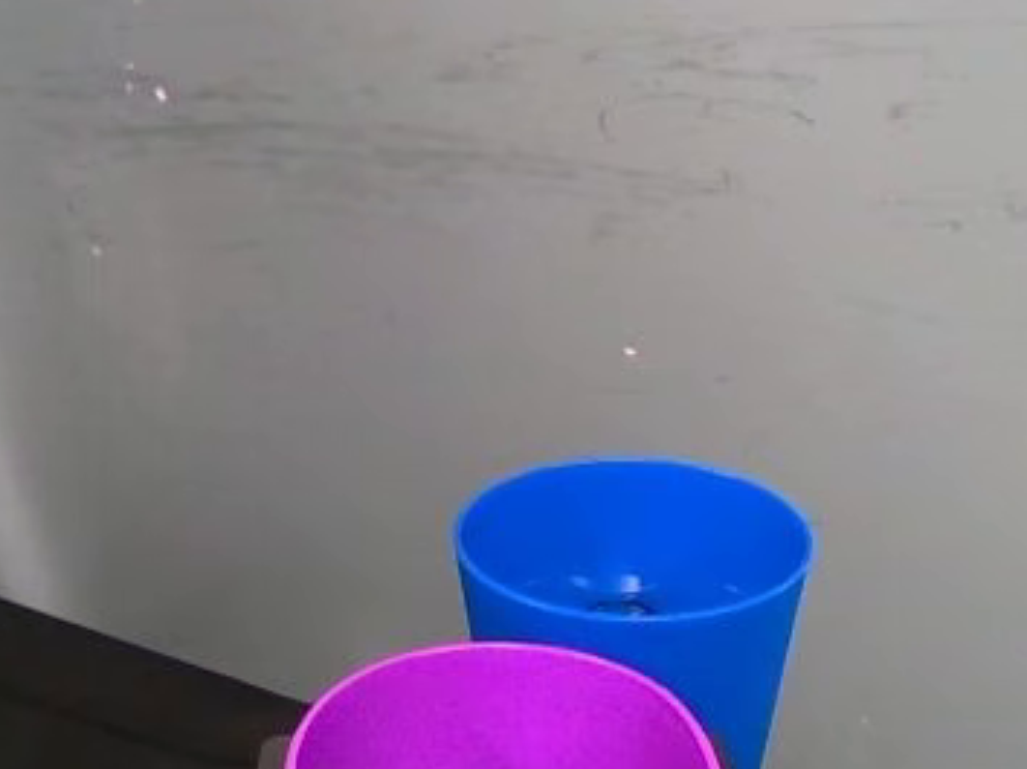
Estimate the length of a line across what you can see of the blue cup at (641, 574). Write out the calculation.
Physical size ≈ 6.2 cm
Opposite edges: (489, 489), (785, 655)
Size in pixels = sqrt((785 - 489)^2 + (655 - 489)^2) = 339 px
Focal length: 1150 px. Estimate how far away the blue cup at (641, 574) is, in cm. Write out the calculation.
Distance from the camera = focal length * physical size / size in pixels = 1150 * 6.2 / 339 = 21.0 cm
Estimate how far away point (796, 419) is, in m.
0.61
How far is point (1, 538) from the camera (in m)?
1.03
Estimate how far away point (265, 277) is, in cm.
75.5
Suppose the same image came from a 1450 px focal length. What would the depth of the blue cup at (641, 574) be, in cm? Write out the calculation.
Distance from the camera = focal length * physical size / size in pixels = 1450 * 6.2 / 339 = 26.5 cm
